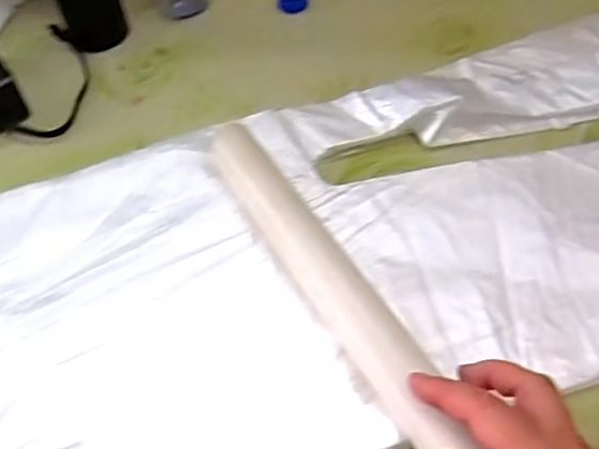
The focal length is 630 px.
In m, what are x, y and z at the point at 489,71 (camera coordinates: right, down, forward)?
(0.170, -0.137, 0.588)

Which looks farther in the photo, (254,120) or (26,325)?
(254,120)

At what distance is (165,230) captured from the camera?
0.508 metres

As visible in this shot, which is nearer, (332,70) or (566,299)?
(566,299)

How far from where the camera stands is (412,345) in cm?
40.3

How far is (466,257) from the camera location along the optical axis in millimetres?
471

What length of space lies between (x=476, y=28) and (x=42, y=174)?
0.432 metres

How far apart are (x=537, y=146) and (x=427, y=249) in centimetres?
13.9

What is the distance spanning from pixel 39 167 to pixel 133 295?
16.5 cm

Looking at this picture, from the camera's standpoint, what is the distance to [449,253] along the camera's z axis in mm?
474

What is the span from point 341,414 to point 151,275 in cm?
18.3

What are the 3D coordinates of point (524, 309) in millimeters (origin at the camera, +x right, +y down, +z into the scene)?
(155, 59, 444)

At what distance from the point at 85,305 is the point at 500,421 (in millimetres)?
309

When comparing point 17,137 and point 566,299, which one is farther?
point 17,137

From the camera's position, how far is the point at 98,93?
61.1 cm

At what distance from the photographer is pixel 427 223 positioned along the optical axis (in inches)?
19.27

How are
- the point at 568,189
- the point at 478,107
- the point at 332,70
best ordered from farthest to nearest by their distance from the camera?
the point at 332,70
the point at 478,107
the point at 568,189

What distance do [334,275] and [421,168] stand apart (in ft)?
0.465

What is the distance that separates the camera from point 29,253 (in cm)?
49.7

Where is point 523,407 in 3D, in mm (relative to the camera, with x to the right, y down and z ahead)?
(123, 101, 351)

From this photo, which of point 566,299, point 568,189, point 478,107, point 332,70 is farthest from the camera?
point 332,70

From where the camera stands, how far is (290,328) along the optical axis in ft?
1.486

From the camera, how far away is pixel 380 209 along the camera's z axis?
1.647 feet
